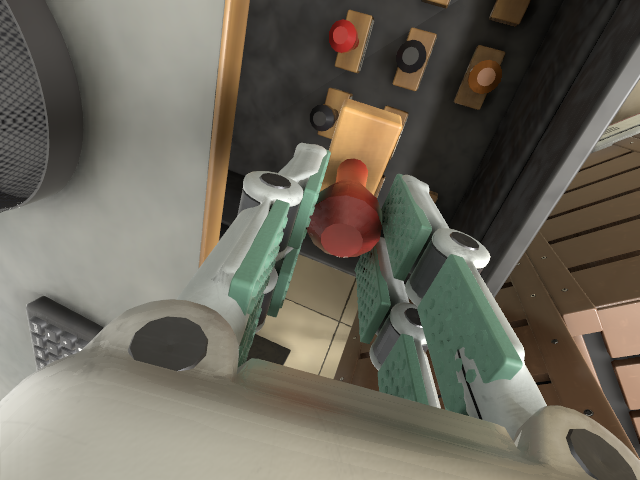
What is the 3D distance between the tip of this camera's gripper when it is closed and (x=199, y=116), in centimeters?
15.9

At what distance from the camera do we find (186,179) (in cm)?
25.2

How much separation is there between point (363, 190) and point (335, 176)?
0.157ft

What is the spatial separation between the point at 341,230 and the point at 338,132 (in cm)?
6.1

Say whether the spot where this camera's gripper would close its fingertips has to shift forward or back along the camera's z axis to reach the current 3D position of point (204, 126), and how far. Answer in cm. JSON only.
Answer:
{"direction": "forward", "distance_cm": 10.1}

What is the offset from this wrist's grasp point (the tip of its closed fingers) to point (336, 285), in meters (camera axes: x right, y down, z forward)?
(0.049, 0.161, 1.030)

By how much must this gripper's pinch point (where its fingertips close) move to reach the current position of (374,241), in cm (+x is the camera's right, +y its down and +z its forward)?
(1.2, 0.2, 0.0)

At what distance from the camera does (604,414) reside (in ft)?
0.766

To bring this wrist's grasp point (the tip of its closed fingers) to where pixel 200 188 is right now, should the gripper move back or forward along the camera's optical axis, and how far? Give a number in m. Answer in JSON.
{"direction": "forward", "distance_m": 0.123}

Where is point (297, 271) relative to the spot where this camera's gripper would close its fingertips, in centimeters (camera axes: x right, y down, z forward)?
(-9.0, 11.5, 105.6)

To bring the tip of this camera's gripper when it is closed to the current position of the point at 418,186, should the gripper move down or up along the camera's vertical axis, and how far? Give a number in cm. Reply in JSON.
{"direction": "up", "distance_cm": 1.8}

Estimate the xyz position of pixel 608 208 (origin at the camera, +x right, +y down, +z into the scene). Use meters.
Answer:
(0.399, -0.044, 0.457)

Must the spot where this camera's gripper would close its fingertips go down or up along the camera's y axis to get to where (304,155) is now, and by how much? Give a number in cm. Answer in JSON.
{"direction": "up", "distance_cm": 2.8}

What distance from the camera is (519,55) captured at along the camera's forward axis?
1.193 feet

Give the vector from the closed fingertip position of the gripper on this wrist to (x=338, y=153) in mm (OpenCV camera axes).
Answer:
(0, -41, 36)

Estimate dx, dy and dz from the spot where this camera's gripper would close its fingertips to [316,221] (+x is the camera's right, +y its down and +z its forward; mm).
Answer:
(-10, -5, -3)

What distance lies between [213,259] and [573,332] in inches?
15.68

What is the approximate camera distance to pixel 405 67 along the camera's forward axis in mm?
336

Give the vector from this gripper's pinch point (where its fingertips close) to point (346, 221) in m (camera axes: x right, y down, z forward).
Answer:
(0.001, -0.005, -0.009)

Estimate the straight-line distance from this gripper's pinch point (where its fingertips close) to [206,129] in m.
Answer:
0.154
